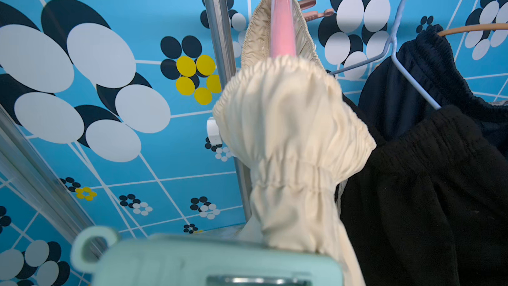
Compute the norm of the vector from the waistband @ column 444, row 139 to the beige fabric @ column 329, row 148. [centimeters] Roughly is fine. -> They're about 16 cm apart.
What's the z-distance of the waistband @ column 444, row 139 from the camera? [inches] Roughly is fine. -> Around 7 in.
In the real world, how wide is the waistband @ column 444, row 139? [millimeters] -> It's about 43 mm across.
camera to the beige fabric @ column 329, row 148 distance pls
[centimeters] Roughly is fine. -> That's 8 cm.
